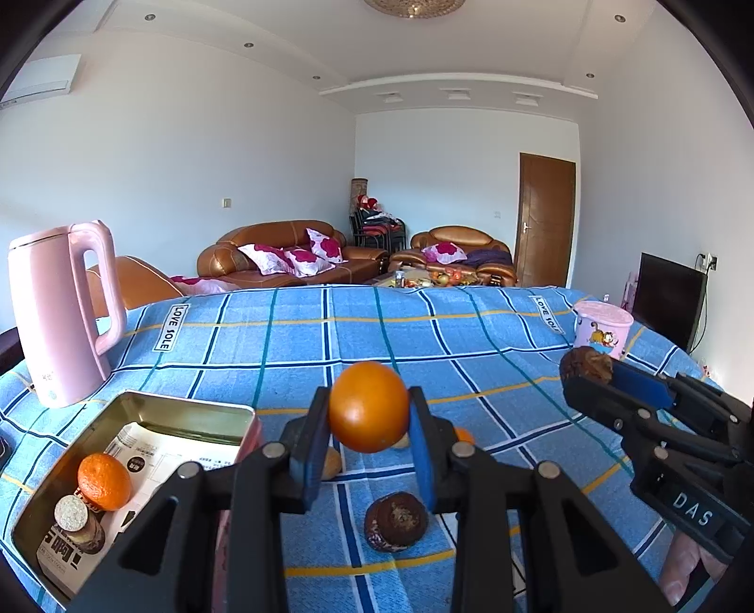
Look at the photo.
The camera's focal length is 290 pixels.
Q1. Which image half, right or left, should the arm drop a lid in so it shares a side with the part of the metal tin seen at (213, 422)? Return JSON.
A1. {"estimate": "left"}

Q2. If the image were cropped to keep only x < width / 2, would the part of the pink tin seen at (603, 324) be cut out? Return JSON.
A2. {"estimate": "yes"}

